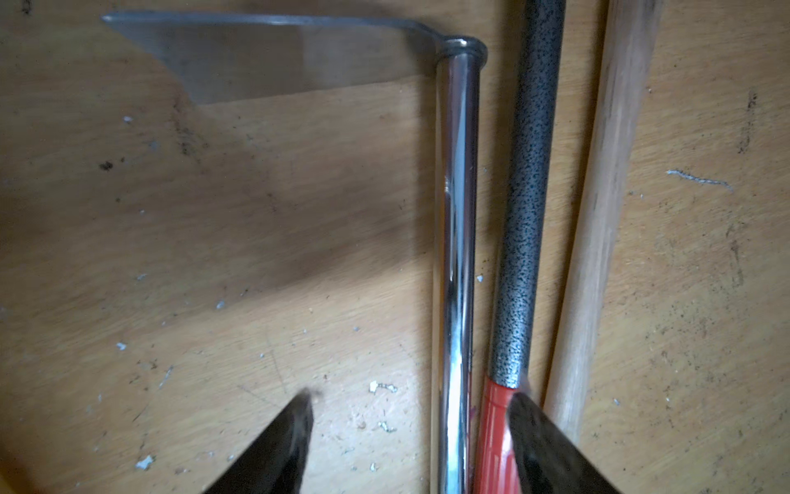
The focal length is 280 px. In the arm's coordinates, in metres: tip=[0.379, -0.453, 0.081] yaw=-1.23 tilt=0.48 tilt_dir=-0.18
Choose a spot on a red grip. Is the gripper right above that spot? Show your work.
Red grip: pixel (495, 465)
Spot straight below the gripper: (377, 341)
Gap right in the image: about 0.064 m
Gap up in the image: about -0.067 m
Image right, in the arm's axes = (cos(yaw), sin(yaw)) = (cos(-1.23), sin(-1.23)) = (0.334, -0.942)
Image up, in the arm's axes = (-sin(yaw), cos(yaw)) = (0.942, 0.334)
Move = gap right * image right + gap up * image up = 0.064 * (0.334, -0.942) + (-0.067) * (0.942, 0.334) = (-0.042, -0.083) m
Target = tip + move = (0.379, -0.453) + (-0.042, -0.083) = (0.337, -0.536) m
Length of the move = sqrt((-0.042)^2 + (-0.083)^2) = 0.093 m
Lined up (within 0.02 m)? 0.093 >= 0.02, so no
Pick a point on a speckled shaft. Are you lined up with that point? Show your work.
Speckled shaft: pixel (508, 325)
Spot straight below the gripper: (377, 341)
Gap right in the image: about 0.067 m
Gap up in the image: about 0.009 m
Image right, in the arm's axes = (cos(yaw), sin(yaw)) = (cos(-1.23), sin(-1.23)) = (0.334, -0.942)
Image up, in the arm's axes = (-sin(yaw), cos(yaw)) = (0.942, 0.334)
Move = gap right * image right + gap up * image up = 0.067 * (0.334, -0.942) + 0.009 * (0.942, 0.334) = (0.031, -0.060) m
Target = tip + move = (0.379, -0.453) + (0.031, -0.060) = (0.410, -0.513) m
Length of the move = sqrt(0.031^2 + (-0.060)^2) = 0.068 m
Lined up (within 0.02 m)? 0.068 >= 0.02, so no
